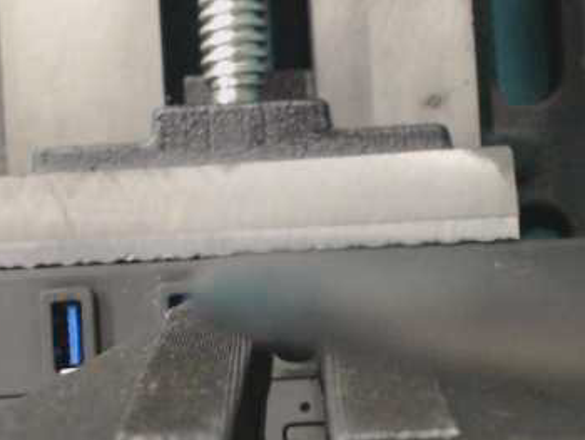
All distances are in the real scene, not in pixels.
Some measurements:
the spot at (x=503, y=235) ↔ the spot at (x=102, y=248) distance:
73 mm
farther-by the spot at (x=373, y=62) vs the spot at (x=24, y=365):
32 mm
the spot at (x=109, y=310) compared to the spot at (x=470, y=42), nearer:
the spot at (x=109, y=310)
